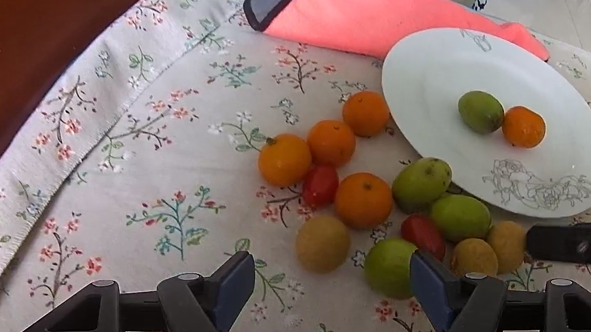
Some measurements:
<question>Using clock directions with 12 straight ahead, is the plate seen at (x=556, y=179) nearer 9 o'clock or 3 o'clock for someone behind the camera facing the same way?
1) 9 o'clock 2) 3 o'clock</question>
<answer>2</answer>
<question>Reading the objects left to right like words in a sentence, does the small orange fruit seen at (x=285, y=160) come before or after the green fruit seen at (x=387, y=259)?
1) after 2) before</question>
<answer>2</answer>
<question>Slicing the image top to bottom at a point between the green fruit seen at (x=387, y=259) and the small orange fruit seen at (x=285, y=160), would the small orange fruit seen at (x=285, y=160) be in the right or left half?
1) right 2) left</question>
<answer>2</answer>
